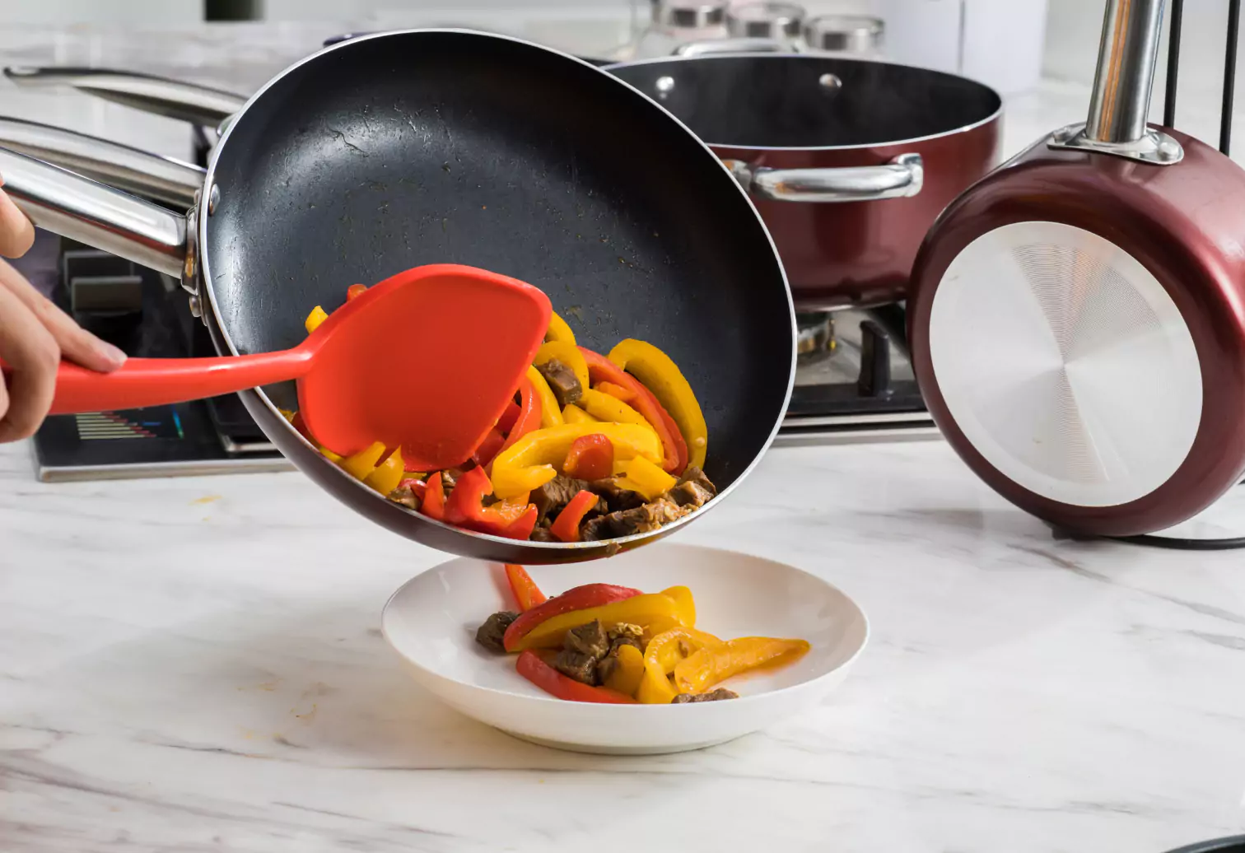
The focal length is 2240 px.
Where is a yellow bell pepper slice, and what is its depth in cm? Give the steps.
Location: (553, 451)
Endpoints: (493, 471), (653, 431)
Span in the image = sqrt((653 - 493)^2 + (471 - 431)^2) = 165 px
Physical span: about 7.3 cm
Depth = focal length * physical span / span in the image = 2240 * 7.3 / 165 = 99.1 cm
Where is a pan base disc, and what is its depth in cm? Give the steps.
Location: (1066, 364)
Endpoints: (969, 244), (1160, 483)
Span in the image = sqrt((1160 - 969)^2 + (483 - 244)^2) = 306 px
Physical span: about 15.0 cm
Depth = focal length * physical span / span in the image = 2240 * 15.0 / 306 = 109.8 cm
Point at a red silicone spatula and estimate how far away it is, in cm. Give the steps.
Location: (370, 365)
Endpoints: (53, 403), (538, 347)
Span in the image = sqrt((538 - 53)^2 + (403 - 347)^2) = 488 px
Physical span: about 20.2 cm
Depth = focal length * physical span / span in the image = 2240 * 20.2 / 488 = 92.7 cm
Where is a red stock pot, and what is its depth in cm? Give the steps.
Location: (834, 155)
Endpoints: (607, 68), (950, 199)
Span in the image = sqrt((950 - 607)^2 + (199 - 68)^2) = 367 px
Physical span: about 21.0 cm
Depth = focal length * physical span / span in the image = 2240 * 21.0 / 367 = 128.2 cm
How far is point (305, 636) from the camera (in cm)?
104.2
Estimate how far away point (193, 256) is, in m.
0.924
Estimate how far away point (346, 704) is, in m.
0.982
